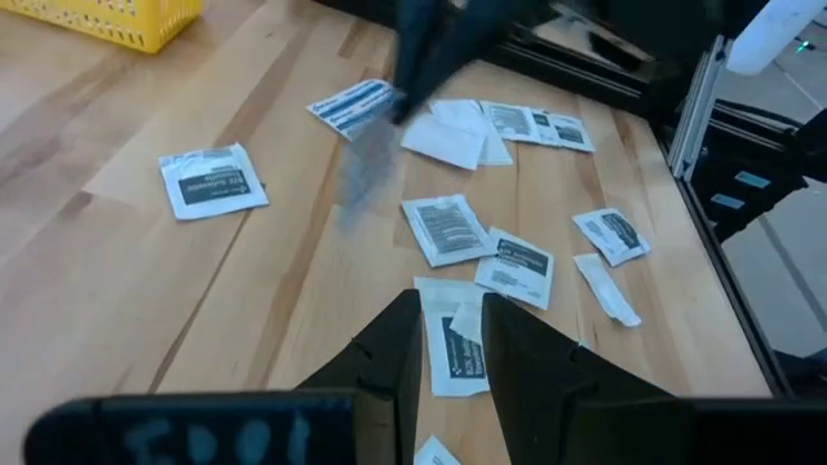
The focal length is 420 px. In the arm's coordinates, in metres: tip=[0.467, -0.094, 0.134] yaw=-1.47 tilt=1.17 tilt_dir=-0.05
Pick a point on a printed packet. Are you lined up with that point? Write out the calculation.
Printed packet: pixel (455, 322)
Spot straight below the gripper: (359, 451)
Gap right in the image ≈ 0.047 m
Gap up in the image ≈ 0.073 m
Image right, in the arm's axes = (cos(yaw), sin(yaw)) = (cos(-1.47), sin(-1.47)) = (0.101, -0.995)
Image up, in the arm's axes = (-sin(yaw), cos(yaw)) = (0.995, 0.101)
Move = gap right × image right + gap up × image up = 0.047 × (0.101, -0.995) + 0.073 × (0.995, 0.101) = (0.077, -0.039) m
Target = tip + move = (0.467, -0.094) + (0.077, -0.039) = (0.544, -0.133) m
Length of the move = √(0.077² + (-0.039)²) = 0.086 m
Lined up (within 0.02 m)? 0.086 ≥ 0.02, so no
